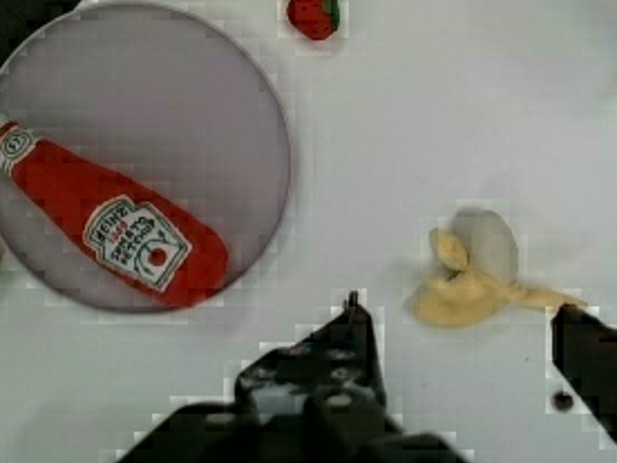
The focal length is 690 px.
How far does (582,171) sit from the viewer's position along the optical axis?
56.1cm

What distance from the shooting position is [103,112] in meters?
0.57

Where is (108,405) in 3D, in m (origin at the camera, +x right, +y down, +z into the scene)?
(-0.162, 0.141, 0.571)

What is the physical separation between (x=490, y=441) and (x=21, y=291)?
15.77 inches

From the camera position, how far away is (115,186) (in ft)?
1.71

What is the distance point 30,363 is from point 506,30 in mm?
474

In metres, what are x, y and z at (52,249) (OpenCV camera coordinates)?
(-0.206, 0.014, 0.567)

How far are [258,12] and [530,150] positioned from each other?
25.2 cm

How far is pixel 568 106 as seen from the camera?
56.0 cm

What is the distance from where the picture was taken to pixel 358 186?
565mm

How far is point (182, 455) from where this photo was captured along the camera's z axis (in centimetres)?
9.6

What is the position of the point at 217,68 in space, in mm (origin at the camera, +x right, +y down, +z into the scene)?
(-74, -134, 567)

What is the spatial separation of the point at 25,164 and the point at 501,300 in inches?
15.07

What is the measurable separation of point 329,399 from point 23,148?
477mm

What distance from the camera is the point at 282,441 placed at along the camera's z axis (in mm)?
109

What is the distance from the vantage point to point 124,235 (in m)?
0.51

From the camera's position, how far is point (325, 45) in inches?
22.22

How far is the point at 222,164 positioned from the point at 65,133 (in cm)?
12.9
